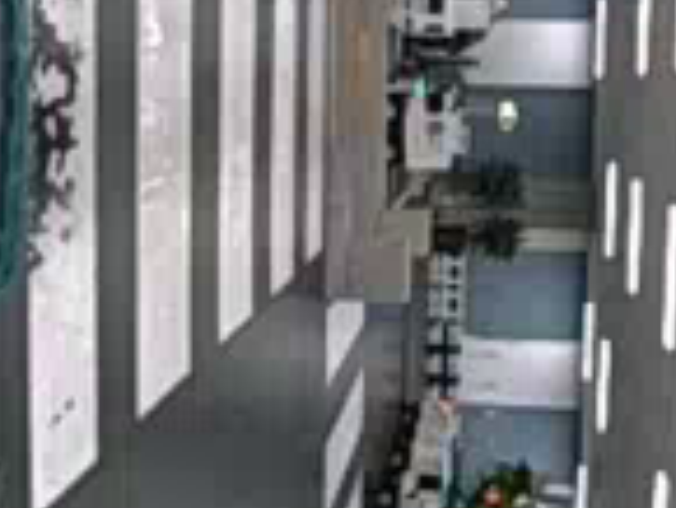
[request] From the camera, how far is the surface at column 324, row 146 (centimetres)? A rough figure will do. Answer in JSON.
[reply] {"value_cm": 644}
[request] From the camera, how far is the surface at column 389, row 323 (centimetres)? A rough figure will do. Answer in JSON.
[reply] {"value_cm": 1087}
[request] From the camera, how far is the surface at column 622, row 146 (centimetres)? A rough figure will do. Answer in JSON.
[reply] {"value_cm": 1171}
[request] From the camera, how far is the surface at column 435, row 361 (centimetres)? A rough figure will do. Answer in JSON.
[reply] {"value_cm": 1462}
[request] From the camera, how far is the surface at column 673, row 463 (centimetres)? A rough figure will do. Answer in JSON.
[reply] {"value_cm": 824}
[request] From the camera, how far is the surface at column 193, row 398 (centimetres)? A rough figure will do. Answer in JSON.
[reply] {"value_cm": 389}
